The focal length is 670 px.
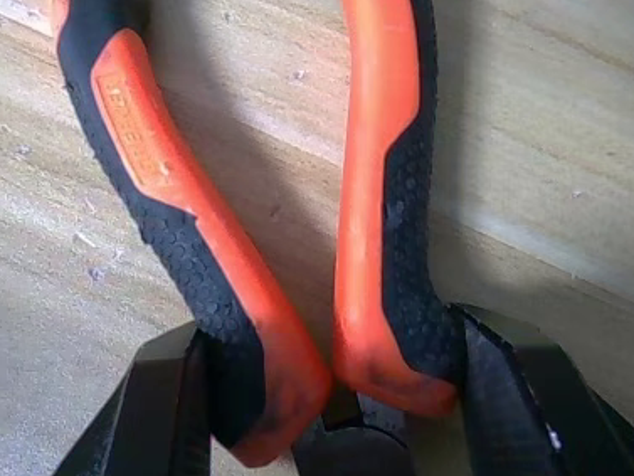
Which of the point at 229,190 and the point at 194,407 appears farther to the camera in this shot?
the point at 229,190

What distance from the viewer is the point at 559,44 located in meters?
0.118

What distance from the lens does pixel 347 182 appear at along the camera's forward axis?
0.315ft

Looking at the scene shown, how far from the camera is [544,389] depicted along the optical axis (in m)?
0.075

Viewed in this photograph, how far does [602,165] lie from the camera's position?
0.115m

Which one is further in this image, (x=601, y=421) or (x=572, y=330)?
(x=572, y=330)

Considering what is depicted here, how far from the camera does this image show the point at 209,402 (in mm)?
91

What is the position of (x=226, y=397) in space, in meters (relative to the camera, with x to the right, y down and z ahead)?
(-0.013, 0.022, 0.090)

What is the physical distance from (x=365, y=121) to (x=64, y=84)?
0.048 meters

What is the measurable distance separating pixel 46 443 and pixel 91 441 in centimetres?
4.1

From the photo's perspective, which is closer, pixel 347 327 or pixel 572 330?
pixel 347 327

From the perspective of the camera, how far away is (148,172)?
0.314 feet

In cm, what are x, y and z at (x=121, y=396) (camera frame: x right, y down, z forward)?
(-2.3, 1.9, 7.5)

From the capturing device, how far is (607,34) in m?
0.119

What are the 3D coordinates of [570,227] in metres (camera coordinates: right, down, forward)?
(0.042, -0.001, 0.113)

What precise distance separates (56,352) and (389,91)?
0.067 meters

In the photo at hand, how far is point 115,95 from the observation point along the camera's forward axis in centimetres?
9.9

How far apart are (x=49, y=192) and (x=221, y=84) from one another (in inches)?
1.37

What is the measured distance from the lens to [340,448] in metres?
0.093

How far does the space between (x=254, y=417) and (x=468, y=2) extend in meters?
0.079
